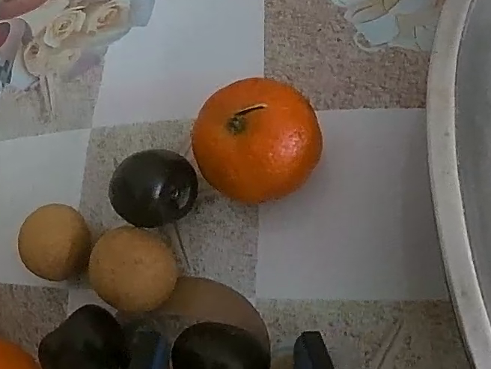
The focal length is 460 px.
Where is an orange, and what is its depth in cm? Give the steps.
Position in the image: (255, 136)
Edges: (196, 160), (317, 119)
Size in pixels = sqrt((317 - 196)**2 + (160 - 119)**2) = 128 px
Physical size ~ 3.5 cm
Depth = focal length * physical size / size in pixels = 460 * 3.5 / 128 = 12.6 cm
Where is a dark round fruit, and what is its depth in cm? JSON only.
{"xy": [221, 367], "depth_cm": 11.7}
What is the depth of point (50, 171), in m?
0.170
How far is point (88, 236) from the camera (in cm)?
14.6
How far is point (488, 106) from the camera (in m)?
0.120
